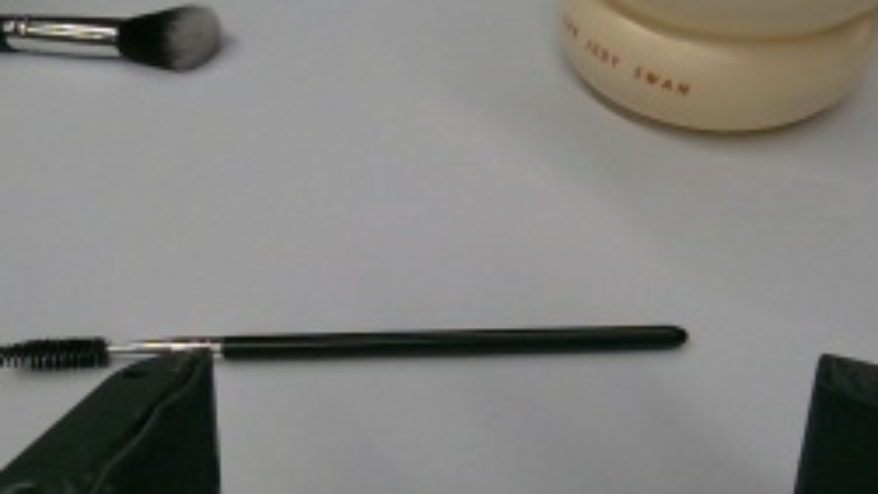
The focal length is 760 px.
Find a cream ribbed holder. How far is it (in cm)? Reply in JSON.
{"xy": [725, 1], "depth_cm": 20.3}
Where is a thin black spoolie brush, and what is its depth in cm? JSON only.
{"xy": [43, 355], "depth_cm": 18.8}
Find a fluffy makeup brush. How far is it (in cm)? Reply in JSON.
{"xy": [169, 40], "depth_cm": 26.9}
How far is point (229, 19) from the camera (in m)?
0.30
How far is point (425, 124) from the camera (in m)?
0.25
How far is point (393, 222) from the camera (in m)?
0.22
